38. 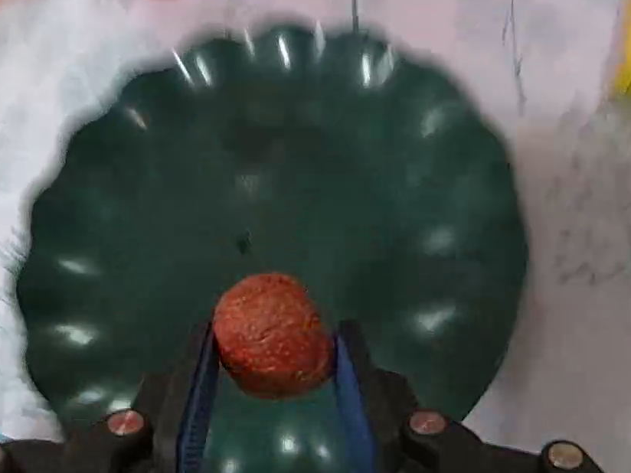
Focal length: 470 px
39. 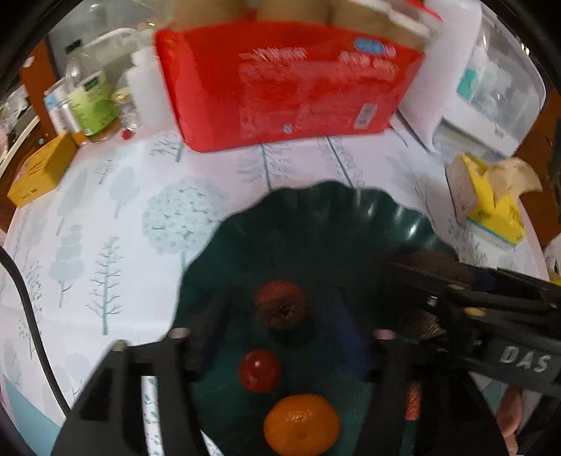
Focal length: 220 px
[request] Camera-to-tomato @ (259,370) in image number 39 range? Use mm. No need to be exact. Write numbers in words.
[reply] One hundred six millimetres
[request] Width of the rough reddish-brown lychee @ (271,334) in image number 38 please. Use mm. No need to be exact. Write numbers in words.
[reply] Twenty-six millimetres
